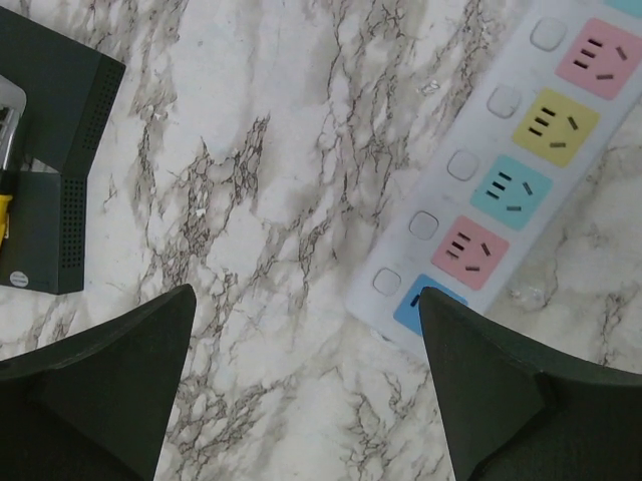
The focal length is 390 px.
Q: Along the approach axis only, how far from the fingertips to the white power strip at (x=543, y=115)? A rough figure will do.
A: 12 centimetres
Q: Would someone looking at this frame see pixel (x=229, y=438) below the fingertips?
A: Yes
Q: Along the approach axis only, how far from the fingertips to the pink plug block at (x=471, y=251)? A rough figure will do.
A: 7 centimetres
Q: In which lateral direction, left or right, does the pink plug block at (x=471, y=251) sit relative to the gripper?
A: Right
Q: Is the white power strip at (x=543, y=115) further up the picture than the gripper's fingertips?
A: Yes
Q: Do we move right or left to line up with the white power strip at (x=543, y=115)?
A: Right
